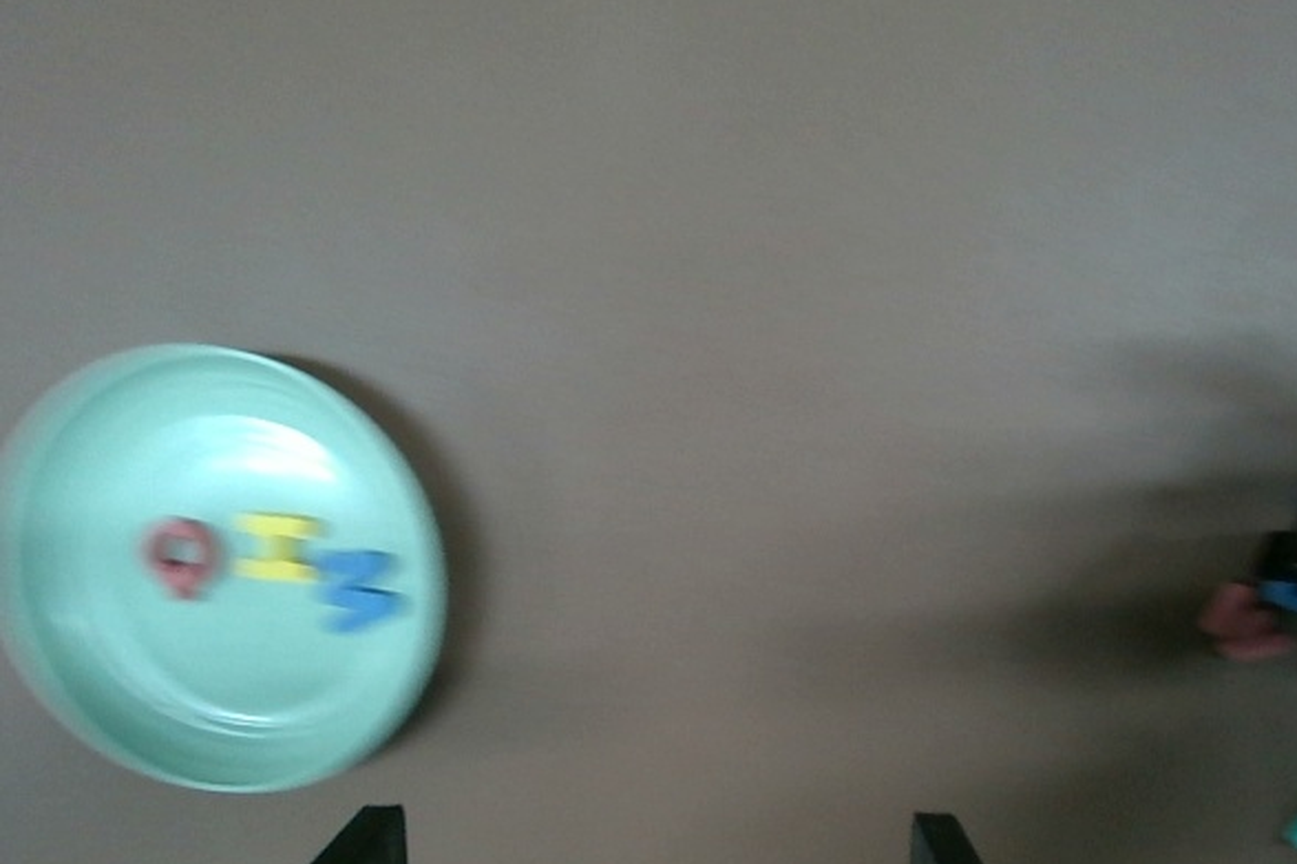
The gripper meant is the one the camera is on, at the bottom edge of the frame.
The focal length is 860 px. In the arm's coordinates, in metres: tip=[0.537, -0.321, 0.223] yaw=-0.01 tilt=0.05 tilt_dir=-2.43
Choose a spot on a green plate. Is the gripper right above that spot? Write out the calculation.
Green plate: pixel (224, 553)
Spot straight below the gripper: (709, 607)
Error right in the image ≈ -0.223 m
Error up in the image ≈ 0.028 m
Image right, in the arm's axes = (cos(yaw), sin(yaw)) = (cos(-0.01), sin(-0.01)) = (1.000, -0.010)
Image up, in the arm's axes = (-sin(yaw), cos(yaw)) = (0.010, 1.000)
Move = error right * image right + error up * image up = -0.223 * (1.000, -0.010) + 0.028 * (0.010, 1.000) = (-0.223, 0.030) m
New position = tip + move = (0.537, -0.321) + (-0.223, 0.030) = (0.314, -0.291) m
Length of the move = sqrt((-0.223)^2 + 0.030^2) = 0.225 m
Lined up (within 0.02 m)? 0.225 >= 0.02, so no
